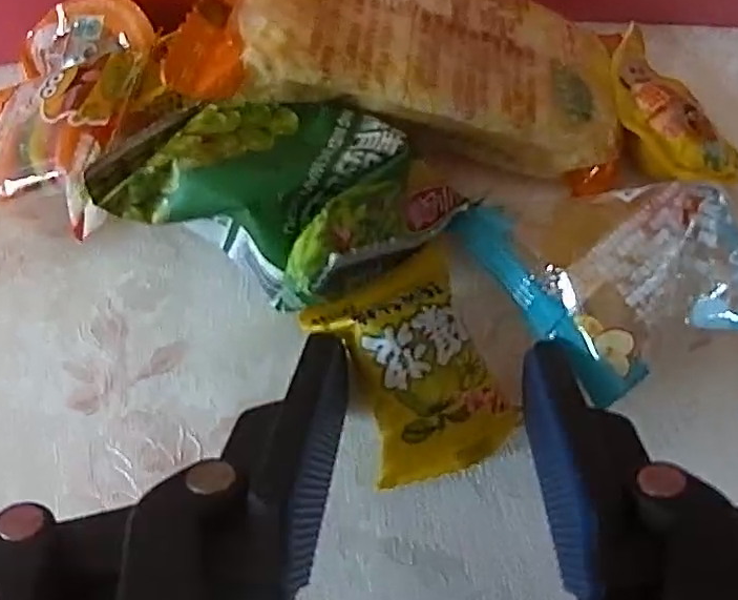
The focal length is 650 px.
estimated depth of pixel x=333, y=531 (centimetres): 12.0
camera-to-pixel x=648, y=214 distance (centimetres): 11.4
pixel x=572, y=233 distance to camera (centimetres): 12.3
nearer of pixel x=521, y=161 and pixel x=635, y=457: pixel x=635, y=457
